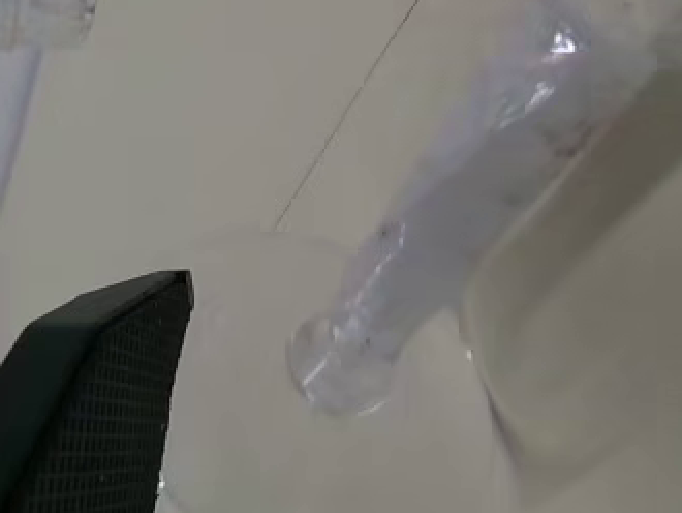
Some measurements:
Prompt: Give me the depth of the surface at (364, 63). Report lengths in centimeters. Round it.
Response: about 22 cm

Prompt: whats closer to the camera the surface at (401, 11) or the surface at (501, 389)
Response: the surface at (501, 389)

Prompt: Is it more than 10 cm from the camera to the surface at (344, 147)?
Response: yep

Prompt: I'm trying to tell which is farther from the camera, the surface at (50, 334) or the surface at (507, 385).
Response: the surface at (507, 385)

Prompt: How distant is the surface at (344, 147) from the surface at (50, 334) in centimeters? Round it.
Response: about 16 cm

